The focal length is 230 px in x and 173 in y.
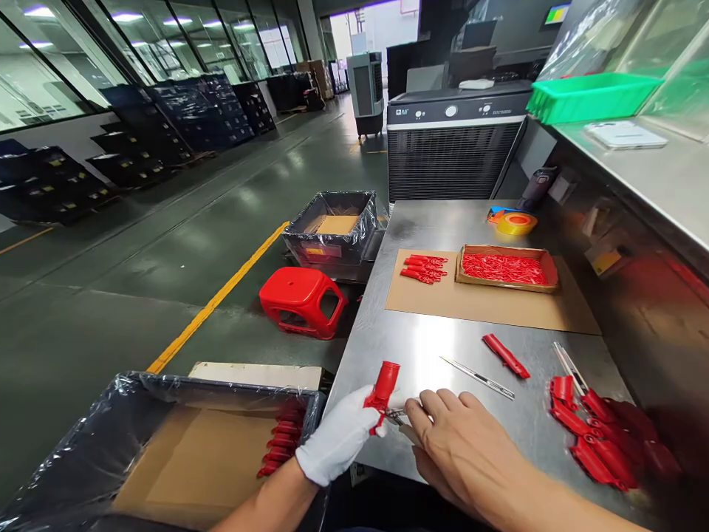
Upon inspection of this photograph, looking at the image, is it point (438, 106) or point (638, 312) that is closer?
point (638, 312)

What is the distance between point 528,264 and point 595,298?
0.181 meters

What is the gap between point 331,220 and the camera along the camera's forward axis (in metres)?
1.559

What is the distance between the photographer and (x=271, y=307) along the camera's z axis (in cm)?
120.8

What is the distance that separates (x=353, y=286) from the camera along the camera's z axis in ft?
5.081

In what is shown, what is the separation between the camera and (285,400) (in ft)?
1.740

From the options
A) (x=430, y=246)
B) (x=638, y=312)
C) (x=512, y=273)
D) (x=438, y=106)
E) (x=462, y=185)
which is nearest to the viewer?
(x=638, y=312)

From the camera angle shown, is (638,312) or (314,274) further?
(314,274)

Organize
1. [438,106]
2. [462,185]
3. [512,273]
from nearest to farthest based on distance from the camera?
1. [512,273]
2. [438,106]
3. [462,185]

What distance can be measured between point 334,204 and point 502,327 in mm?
1239

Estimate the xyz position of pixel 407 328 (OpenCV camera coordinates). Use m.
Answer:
(0.138, 0.217, 0.610)

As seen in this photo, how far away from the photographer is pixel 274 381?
31.13 inches

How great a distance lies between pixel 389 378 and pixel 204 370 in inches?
34.55

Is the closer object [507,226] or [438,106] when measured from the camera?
[507,226]

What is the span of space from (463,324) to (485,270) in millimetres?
242

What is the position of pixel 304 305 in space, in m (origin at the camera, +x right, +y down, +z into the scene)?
(-0.248, 0.258, 1.138)

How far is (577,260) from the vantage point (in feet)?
2.215

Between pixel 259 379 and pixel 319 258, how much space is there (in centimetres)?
74.6

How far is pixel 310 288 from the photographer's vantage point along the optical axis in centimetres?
115.3

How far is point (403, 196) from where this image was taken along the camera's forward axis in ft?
4.922

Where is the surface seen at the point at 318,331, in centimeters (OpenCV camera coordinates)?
(-20.8, 50.9, 135.0)

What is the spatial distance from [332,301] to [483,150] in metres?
1.288

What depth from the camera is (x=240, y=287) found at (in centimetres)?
191.8
